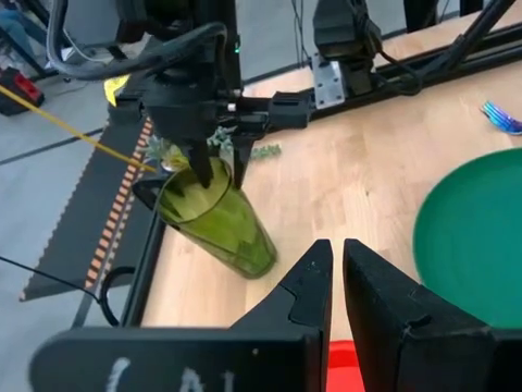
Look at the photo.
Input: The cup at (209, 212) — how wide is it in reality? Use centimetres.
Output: ~7.4 cm.
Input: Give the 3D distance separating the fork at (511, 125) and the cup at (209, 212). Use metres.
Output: ~0.411 m.
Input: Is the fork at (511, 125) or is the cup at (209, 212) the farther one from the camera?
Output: The fork.
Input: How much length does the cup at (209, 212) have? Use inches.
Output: ~6.7 in.
